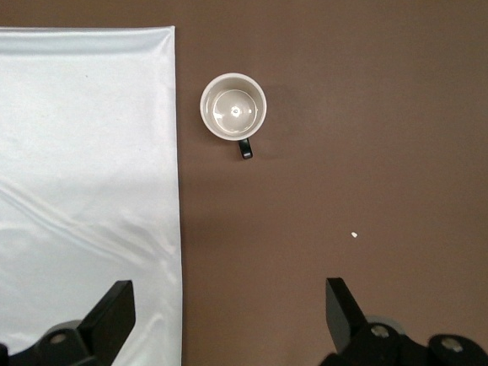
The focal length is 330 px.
- Can you tell how far the cup is from the camera, in centimeters? Digits only.
= 56.4
- Seen from my wrist camera, is the cup above or below my line, and how far, in centimeters? Digits only. Positive means up.
= 11.7
